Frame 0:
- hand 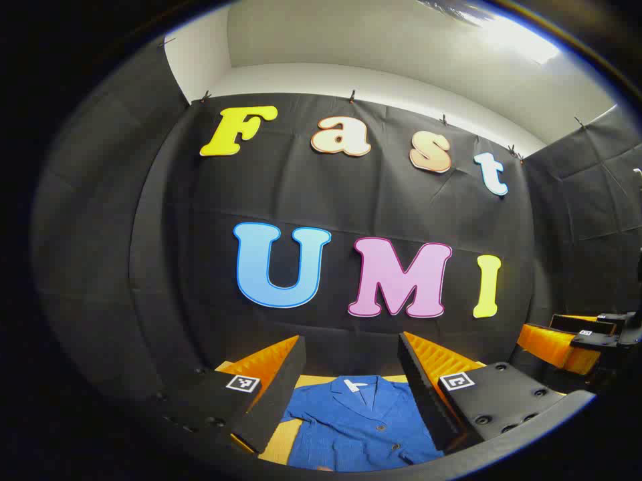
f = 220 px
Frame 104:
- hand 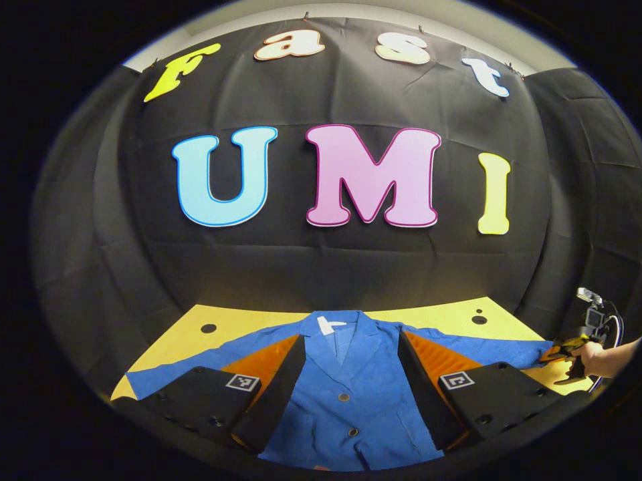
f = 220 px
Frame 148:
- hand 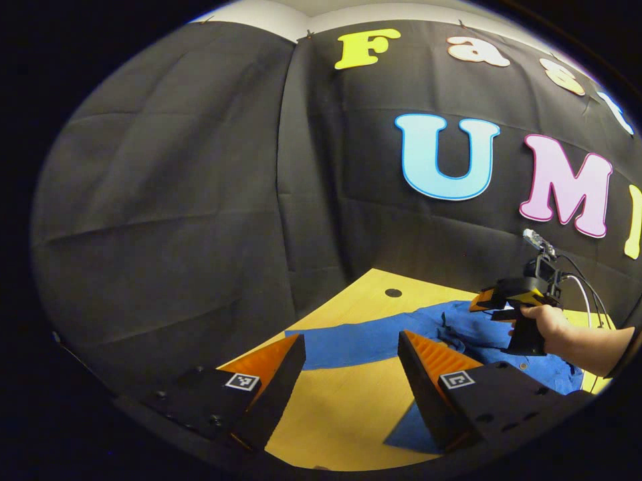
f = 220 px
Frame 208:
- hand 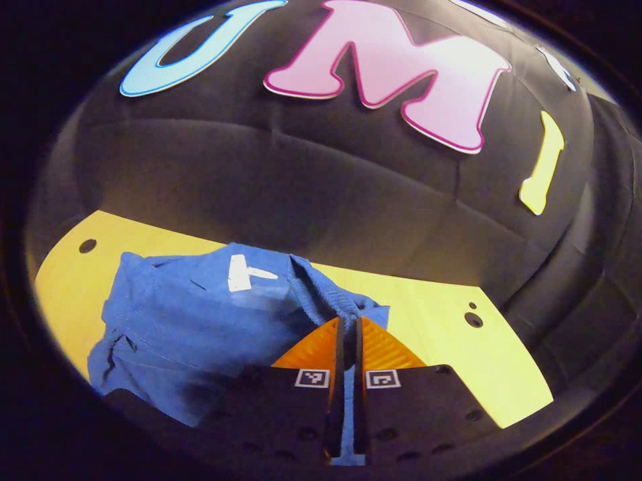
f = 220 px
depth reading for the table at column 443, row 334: 29.8 cm.
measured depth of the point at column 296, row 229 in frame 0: 68.7 cm.
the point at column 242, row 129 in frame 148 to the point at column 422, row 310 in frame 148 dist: 81.6 cm.
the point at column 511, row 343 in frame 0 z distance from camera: 58.3 cm.
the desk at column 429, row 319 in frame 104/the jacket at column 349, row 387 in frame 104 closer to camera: The jacket.
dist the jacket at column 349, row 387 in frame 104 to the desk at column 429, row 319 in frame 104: 31.9 cm.
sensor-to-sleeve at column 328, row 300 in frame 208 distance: 15.9 cm.
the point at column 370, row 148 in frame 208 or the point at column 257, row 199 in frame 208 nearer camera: The point at column 370, row 148 in frame 208.
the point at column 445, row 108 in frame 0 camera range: 72.5 cm.
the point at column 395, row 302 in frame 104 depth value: 59.9 cm.
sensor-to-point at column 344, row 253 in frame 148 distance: 86.0 cm.
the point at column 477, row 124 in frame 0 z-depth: 70.3 cm.
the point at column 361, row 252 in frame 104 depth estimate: 54.9 cm.
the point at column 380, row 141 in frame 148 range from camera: 60.5 cm.
